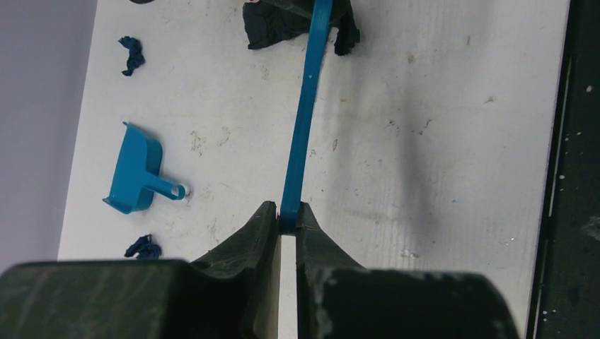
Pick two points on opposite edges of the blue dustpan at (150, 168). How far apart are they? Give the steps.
Physical size ≈ 9.6 cm
Endpoints: (140, 209), (158, 142)
Size in pixels = sqrt((158 - 140)^2 + (209 - 142)^2) = 69 px
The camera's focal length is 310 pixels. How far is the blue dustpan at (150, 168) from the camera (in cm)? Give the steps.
Depth = focal length * physical size / size in pixels = 310 * 9.6 / 69 = 43.1 cm
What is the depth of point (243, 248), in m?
0.086
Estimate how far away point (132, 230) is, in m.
0.448
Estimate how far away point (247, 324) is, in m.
0.059
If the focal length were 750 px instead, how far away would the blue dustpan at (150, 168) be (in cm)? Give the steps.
Depth = focal length * physical size / size in pixels = 750 * 9.6 / 69 = 104.3 cm
